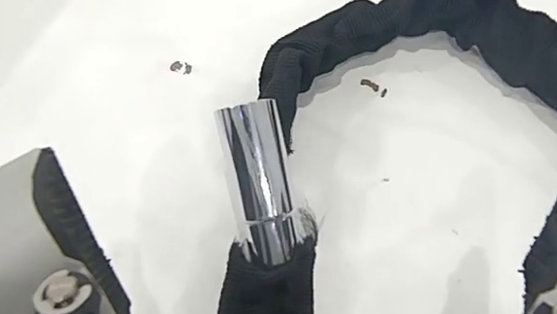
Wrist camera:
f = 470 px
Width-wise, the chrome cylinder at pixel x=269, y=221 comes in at 2 cm.
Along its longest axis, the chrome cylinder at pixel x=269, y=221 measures 5 cm.
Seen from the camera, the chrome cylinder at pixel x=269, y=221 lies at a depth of 13 cm.
